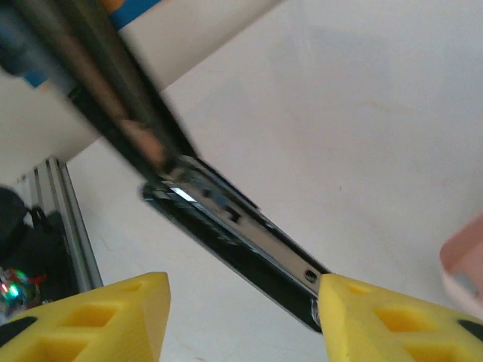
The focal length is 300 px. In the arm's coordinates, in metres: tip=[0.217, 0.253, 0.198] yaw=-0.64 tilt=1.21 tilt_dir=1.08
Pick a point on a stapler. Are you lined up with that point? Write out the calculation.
Stapler: pixel (241, 234)
Spot straight below the gripper: below the picture
Offset right in the picture: about -0.011 m
Offset up in the picture: about 0.034 m
Picture right, in the arm's axes = (cos(yaw), sin(yaw)) = (cos(-0.64), sin(-0.64)) = (0.802, -0.597)
Picture up, in the arm's axes = (-sin(yaw), cos(yaw)) = (0.597, 0.802)
Move = offset right * picture right + offset up * picture up = -0.011 * (0.802, -0.597) + 0.034 * (0.597, 0.802) = (0.011, 0.034) m
Goal = tip + move = (0.217, 0.253) + (0.011, 0.034) = (0.228, 0.287) m
Length of the move = sqrt(0.011^2 + 0.034^2) = 0.036 m
Lined up (within 0.02 m)? 0.036 >= 0.02, so no
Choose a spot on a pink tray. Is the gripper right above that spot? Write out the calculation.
Pink tray: pixel (464, 264)
Spot straight below the gripper: below the picture
Offset right in the picture: about 0.117 m
Offset up in the picture: about 0.070 m
Picture right, in the arm's axes = (cos(yaw), sin(yaw)) = (cos(-0.64), sin(-0.64)) = (0.802, -0.597)
Picture up, in the arm's axes = (-sin(yaw), cos(yaw)) = (0.597, 0.802)
Move = offset right * picture right + offset up * picture up = 0.117 * (0.802, -0.597) + 0.070 * (0.597, 0.802) = (0.136, -0.014) m
Goal = tip + move = (0.217, 0.253) + (0.136, -0.014) = (0.353, 0.239) m
Length of the move = sqrt(0.136^2 + (-0.014)^2) = 0.137 m
Lined up (within 0.02 m)? 0.137 >= 0.02, so no
